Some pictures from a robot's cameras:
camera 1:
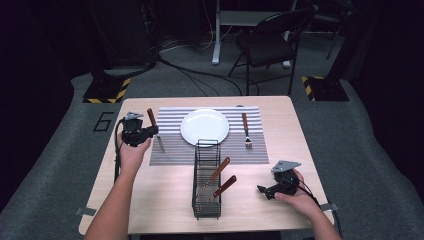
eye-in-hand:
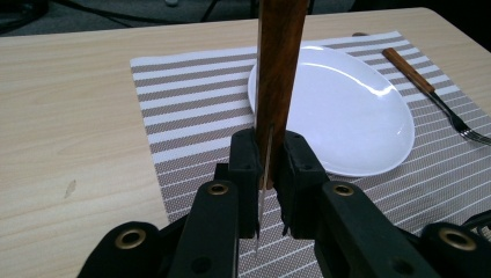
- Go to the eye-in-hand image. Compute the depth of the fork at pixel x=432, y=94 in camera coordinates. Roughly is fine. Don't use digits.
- Thirty-five centimetres
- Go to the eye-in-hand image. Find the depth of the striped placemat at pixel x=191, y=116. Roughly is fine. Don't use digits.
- Twenty-seven centimetres
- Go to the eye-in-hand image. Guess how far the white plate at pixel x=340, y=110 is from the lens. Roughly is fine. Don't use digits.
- Thirty-one centimetres
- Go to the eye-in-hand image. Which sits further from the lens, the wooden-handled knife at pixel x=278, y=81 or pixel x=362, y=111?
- Pixel x=362, y=111
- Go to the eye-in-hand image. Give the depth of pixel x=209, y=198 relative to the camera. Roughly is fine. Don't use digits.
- Seven centimetres
